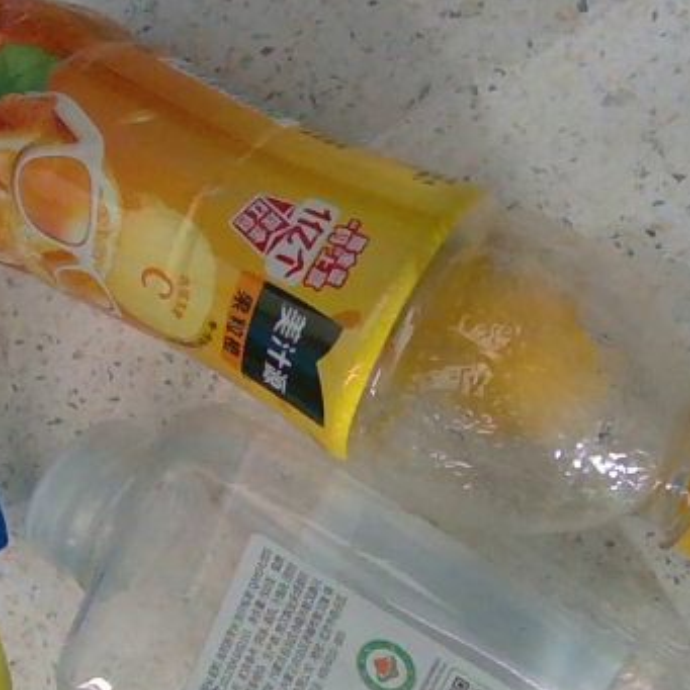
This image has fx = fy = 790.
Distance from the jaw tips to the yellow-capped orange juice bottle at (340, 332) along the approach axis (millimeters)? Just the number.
61
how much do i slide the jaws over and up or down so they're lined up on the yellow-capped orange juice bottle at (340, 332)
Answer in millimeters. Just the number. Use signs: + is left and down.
9, -14
